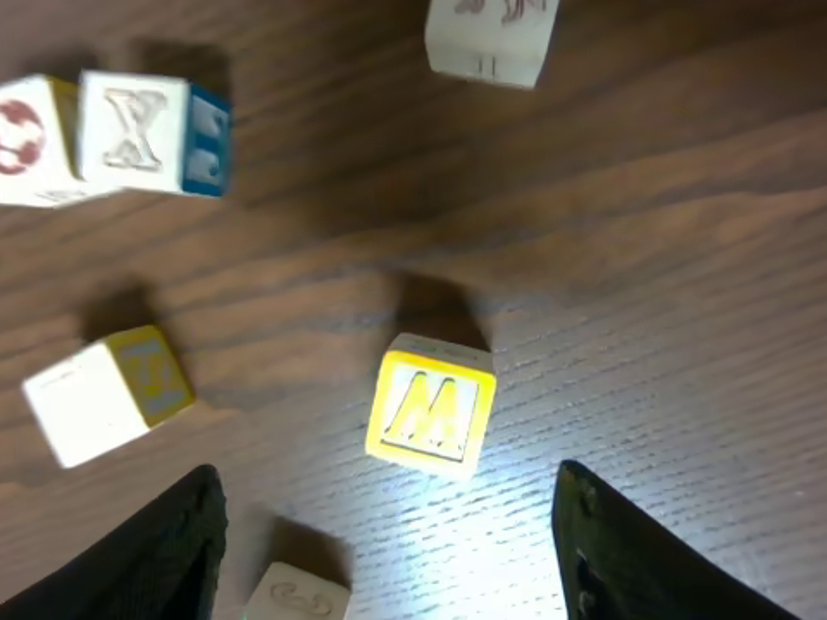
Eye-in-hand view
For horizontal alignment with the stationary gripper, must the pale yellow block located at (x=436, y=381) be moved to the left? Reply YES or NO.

YES.

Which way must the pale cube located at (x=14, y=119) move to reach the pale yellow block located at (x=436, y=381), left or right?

right

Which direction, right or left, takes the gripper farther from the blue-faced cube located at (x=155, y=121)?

right

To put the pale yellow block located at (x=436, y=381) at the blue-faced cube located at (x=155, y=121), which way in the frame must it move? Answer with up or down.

up

